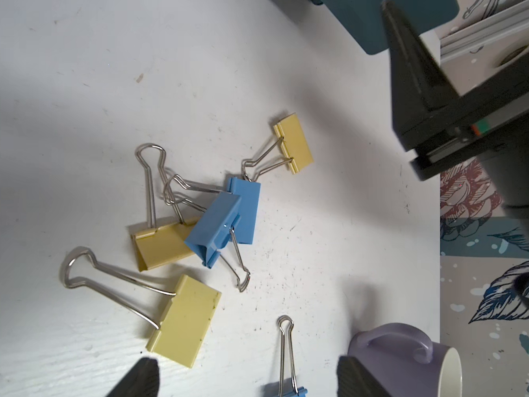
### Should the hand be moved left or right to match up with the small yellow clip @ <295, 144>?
Right

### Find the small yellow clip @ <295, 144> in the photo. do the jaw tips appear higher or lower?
Lower

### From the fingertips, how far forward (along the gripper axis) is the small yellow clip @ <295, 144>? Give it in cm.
20.9 cm

